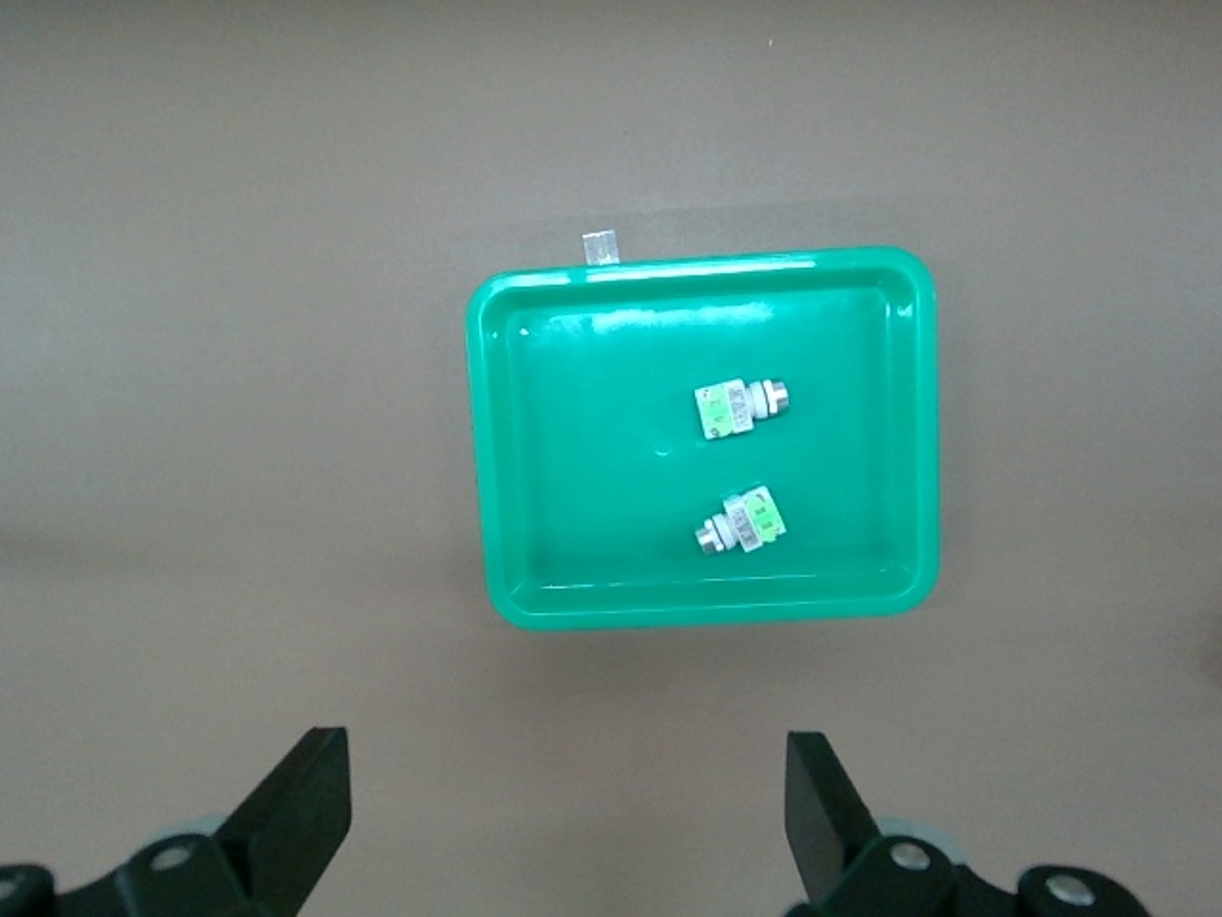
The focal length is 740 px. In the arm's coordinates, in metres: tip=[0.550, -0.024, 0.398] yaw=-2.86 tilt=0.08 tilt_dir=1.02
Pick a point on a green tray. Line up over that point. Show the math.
Green tray: pixel (600, 472)
Where the gripper would land: (635, 473)
Gap right in the image ≈ -0.026 m
Gap up in the image ≈ 0.001 m
Image right, in the arm's axes = (cos(yaw), sin(yaw)) = (cos(-2.86), sin(-2.86)) = (-0.961, -0.278)
Image up, in the arm's axes = (-sin(yaw), cos(yaw)) = (0.278, -0.961)
Move = gap right · image right + gap up · image up = -0.026 · (-0.961, -0.278) + 0.001 · (0.278, -0.961) = (0.025, 0.006) m
Target = tip + move = (0.550, -0.024) + (0.025, 0.006) = (0.575, -0.018) m
Distance to move = √(0.025² + 0.006²) = 0.026 m
Already lined up (within 0.02 m)? 0.026 ≥ 0.02, so no
